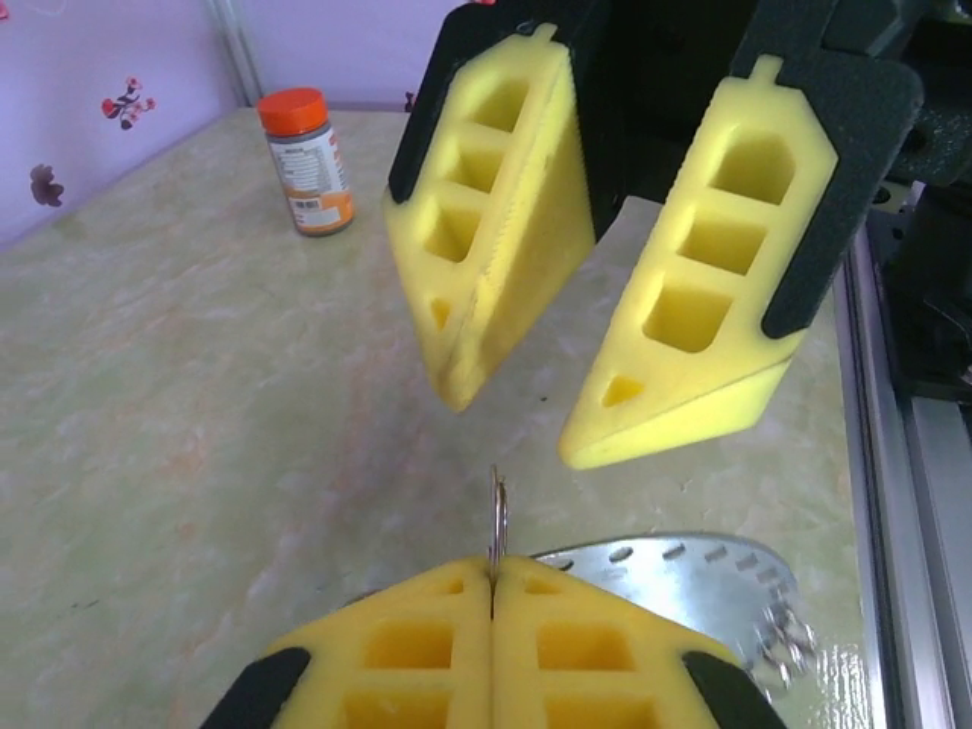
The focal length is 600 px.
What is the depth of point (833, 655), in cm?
23.2
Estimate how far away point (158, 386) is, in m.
0.39
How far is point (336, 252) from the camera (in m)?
0.49
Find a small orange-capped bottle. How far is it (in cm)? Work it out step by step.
Pixel: (295, 120)
Endpoints: (286, 91), (332, 232)
Size in the image = √((332 − 286)² + (232 − 91)²) = 148 px
Actual size ≈ 11.4 cm
Depth = focal length × actual size / size in the image = 600 × 11.4 / 148 = 46.2 cm
